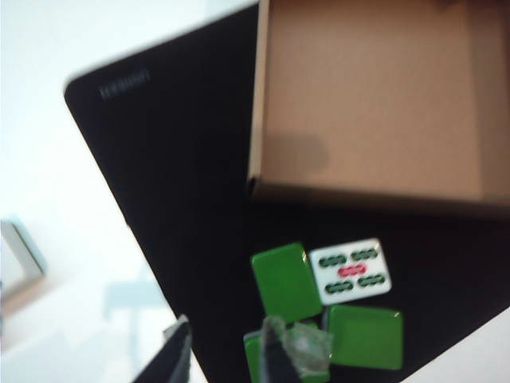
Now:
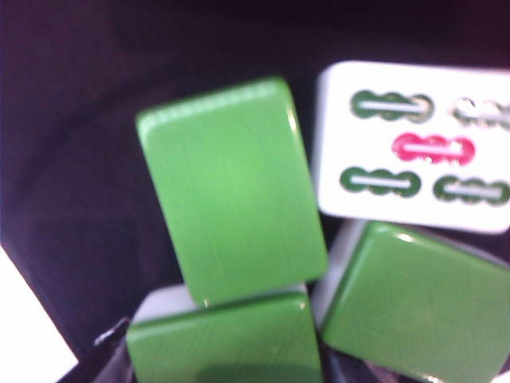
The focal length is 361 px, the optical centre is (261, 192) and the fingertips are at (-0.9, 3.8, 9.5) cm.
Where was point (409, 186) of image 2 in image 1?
[349, 285]
